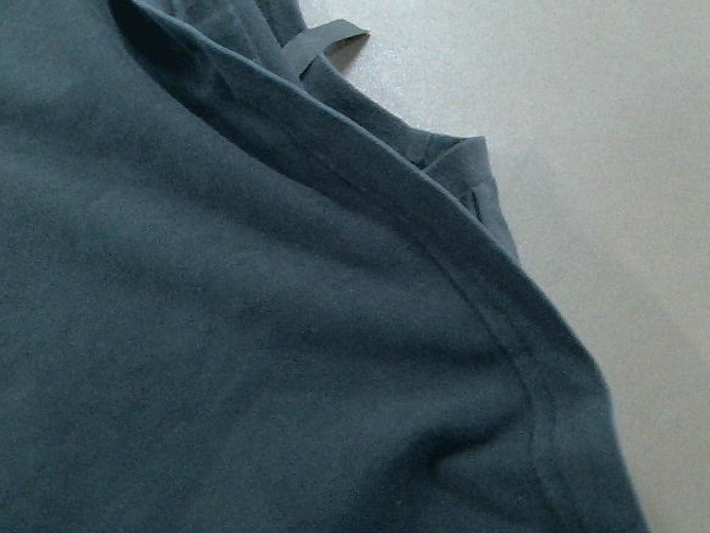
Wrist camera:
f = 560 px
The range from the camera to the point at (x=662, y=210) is 19.8 cm.
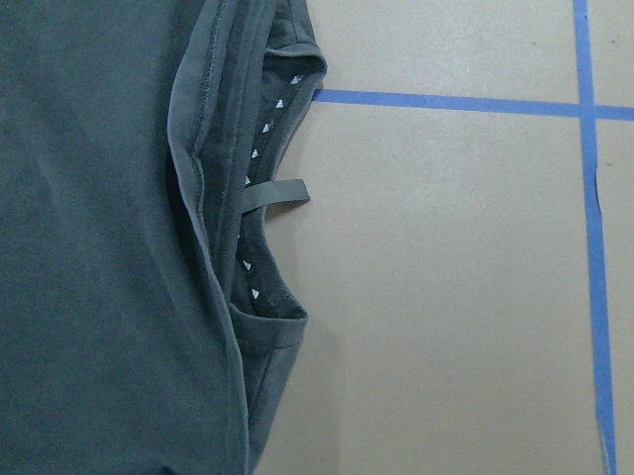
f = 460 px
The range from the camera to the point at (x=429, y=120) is 31.0 cm.
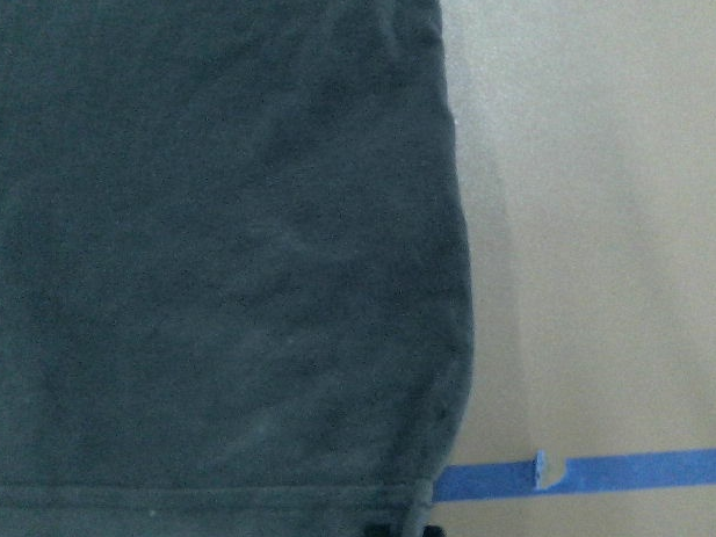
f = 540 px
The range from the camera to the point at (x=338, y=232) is 17.8 cm.
